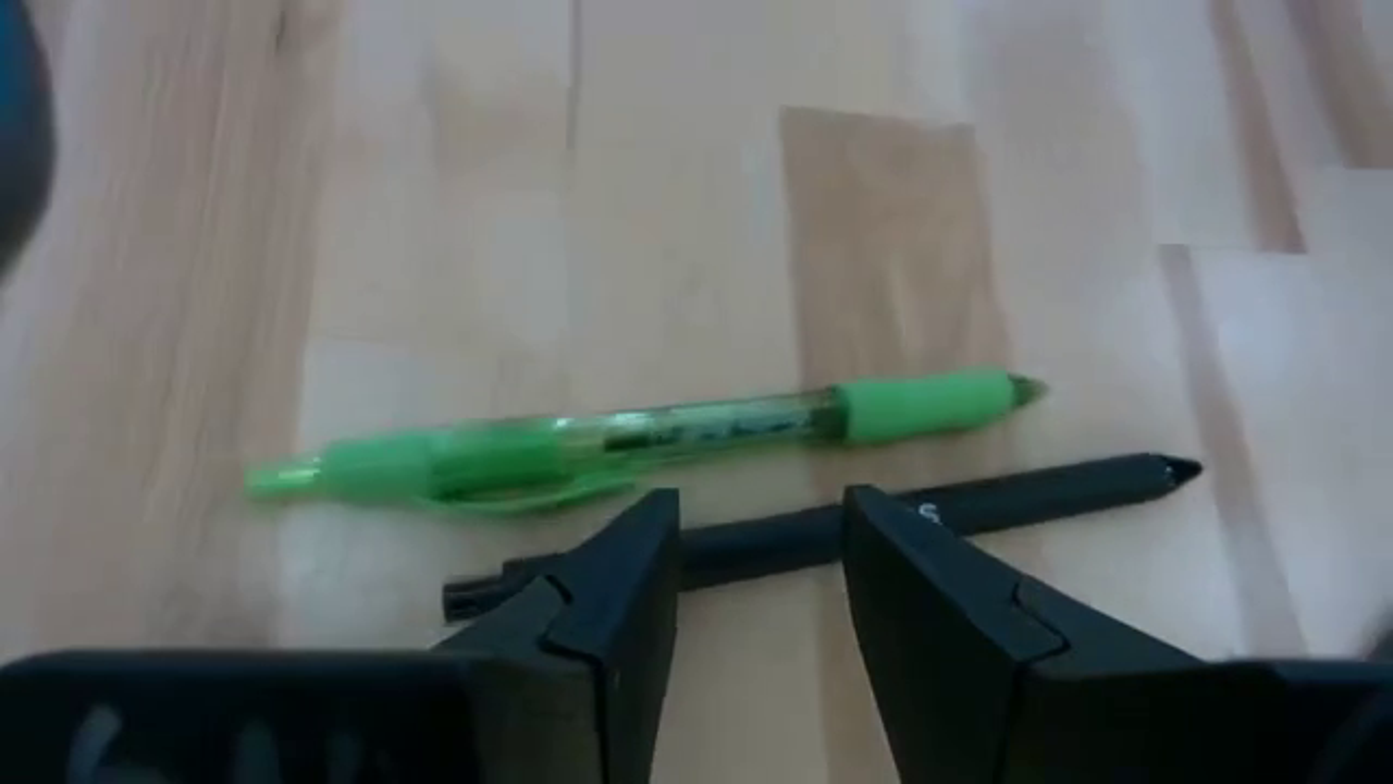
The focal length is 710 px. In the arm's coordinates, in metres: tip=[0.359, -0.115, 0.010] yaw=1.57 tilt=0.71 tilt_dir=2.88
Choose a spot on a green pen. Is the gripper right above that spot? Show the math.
Green pen: at (651, 436)
Going straight down, the gripper lands at: (744, 534)
Error right in the image ~ -0.016 m
Error up in the image ~ 0.016 m
Image right, in the arm's axes = (cos(yaw), sin(yaw)) = (cos(1.57), sin(1.57)) = (0.001, 1.000)
Image up, in the arm's axes = (-sin(yaw), cos(yaw)) = (-1.000, 0.001)
Move = error right * image right + error up * image up = -0.016 * (0.001, 1.000) + 0.016 * (-1.000, 0.001) = (-0.016, -0.016) m
New position = tip + move = (0.359, -0.115) + (-0.016, -0.016) = (0.343, -0.131) m
Length of the move = sqrt((-0.016)**2 + (-0.016)**2) = 0.023 m
Lined up (within 0.02 m)? 0.023 >= 0.02, so no
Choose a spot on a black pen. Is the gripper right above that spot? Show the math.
Black pen: at (1024, 491)
Going straight down, the gripper lands at: (744, 534)
Error right in the image ~ 0.055 m
Error up in the image ~ 0.010 m
Image right, in the arm's axes = (cos(yaw), sin(yaw)) = (cos(1.57), sin(1.57)) = (0.001, 1.000)
Image up, in the arm's axes = (-sin(yaw), cos(yaw)) = (-1.000, 0.001)
Move = error right * image right + error up * image up = 0.055 * (0.001, 1.000) + 0.010 * (-1.000, 0.001) = (-0.010, 0.055) m
New position = tip + move = (0.359, -0.115) + (-0.010, 0.055) = (0.349, -0.060) m
Length of the move = sqrt((-0.010)**2 + 0.055**2) = 0.056 m
Lined up (within 0.02 m)? 0.056 >= 0.02, so no
